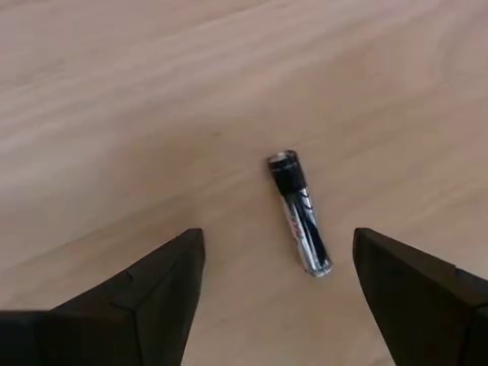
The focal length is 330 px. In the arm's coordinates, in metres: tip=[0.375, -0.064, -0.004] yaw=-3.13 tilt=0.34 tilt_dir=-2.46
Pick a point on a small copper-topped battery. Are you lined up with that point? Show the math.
Small copper-topped battery: pixel (283, 163)
Spot straight below the gripper: (277, 243)
Offset right in the picture ≈ 0.000 m
Offset up in the picture ≈ 0.027 m
Picture right, in the arm's axes = (cos(yaw), sin(yaw)) = (cos(-3.13), sin(-3.13)) = (-1.000, -0.012)
Picture up, in the arm's axes = (-sin(yaw), cos(yaw)) = (0.012, -1.000)
Move = offset right · picture right + offset up · picture up = 0.000 · (-1.000, -0.012) + 0.027 · (0.012, -1.000) = (0.000, -0.027) m
Target = tip + move = (0.375, -0.064) + (0.000, -0.027) = (0.375, -0.091) m
Distance to move = √(0.000² + (-0.027)²) = 0.027 m
Lined up (within 0.02 m)? 0.027 ≥ 0.02, so no
